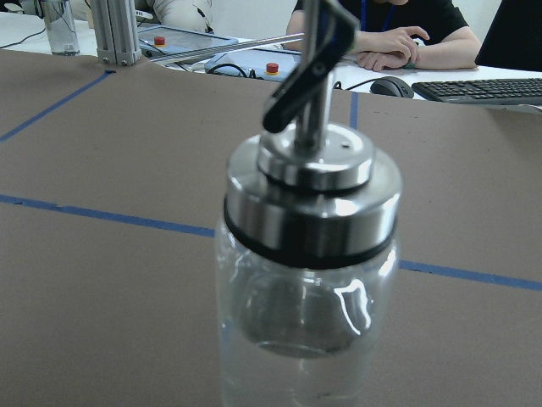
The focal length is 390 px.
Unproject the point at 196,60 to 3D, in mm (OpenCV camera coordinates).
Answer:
(-190, -358, 991)

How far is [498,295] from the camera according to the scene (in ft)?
0.990

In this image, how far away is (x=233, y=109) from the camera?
1.827 feet

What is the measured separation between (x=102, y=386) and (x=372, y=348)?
165 millimetres

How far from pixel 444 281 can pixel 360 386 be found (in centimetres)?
12.3

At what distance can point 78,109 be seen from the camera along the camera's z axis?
0.522 metres

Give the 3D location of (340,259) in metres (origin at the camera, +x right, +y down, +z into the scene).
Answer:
(0.018, 0.015, 0.102)

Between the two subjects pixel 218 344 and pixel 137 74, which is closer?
pixel 218 344

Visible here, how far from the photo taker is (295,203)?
0.321 feet

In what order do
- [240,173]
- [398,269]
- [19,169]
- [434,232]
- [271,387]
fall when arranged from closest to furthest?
[240,173] < [271,387] < [398,269] < [434,232] < [19,169]

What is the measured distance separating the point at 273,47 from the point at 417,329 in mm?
987

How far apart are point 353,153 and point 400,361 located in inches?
7.59

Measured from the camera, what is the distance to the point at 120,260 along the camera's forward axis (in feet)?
0.999

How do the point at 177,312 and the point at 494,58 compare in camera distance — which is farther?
the point at 494,58

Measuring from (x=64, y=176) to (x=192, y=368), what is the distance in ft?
0.847

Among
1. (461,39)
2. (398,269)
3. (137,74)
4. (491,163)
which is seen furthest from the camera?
(461,39)

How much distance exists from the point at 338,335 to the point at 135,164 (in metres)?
0.356

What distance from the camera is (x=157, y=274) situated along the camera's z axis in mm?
296

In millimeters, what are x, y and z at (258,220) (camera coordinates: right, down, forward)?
(-3, 5, 101)

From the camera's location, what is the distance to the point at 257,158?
109mm

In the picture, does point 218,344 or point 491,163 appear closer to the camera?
point 218,344

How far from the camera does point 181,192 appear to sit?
15.19 inches

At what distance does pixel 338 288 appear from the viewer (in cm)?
10.8
